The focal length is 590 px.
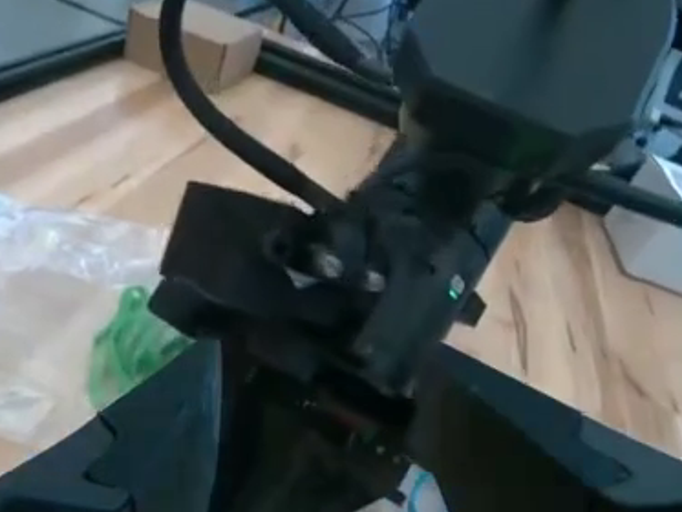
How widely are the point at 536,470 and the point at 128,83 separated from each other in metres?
0.552

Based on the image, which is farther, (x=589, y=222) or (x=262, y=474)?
(x=589, y=222)

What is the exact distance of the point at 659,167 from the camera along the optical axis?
1.909 feet

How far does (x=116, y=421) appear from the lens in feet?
0.221

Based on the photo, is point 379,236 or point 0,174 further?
point 0,174

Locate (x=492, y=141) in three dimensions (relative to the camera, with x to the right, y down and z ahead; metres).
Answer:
(0.040, -0.031, 0.166)

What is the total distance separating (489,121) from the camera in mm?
159

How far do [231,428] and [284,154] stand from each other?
360 millimetres

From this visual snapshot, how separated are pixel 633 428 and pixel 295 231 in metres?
0.314

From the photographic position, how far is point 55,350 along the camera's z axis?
0.878 ft

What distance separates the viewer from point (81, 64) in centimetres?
52.5

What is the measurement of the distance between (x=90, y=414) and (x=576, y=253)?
458 mm

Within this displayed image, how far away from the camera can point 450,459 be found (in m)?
0.091

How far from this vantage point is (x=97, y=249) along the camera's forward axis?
33.4cm

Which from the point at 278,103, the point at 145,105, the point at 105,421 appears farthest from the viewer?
the point at 278,103

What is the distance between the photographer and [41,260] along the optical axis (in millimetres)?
312

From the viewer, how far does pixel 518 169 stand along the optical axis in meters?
0.173

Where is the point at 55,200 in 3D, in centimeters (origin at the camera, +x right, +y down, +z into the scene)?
(-18.4, -3.6, 36.1)

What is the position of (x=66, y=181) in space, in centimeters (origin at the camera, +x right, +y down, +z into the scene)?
(-18.6, -5.0, 38.2)

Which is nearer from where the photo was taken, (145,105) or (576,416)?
(576,416)

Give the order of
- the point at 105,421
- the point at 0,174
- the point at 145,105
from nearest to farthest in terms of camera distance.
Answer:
the point at 105,421 < the point at 0,174 < the point at 145,105

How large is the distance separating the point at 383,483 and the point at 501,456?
0.427ft

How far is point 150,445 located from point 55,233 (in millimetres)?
311
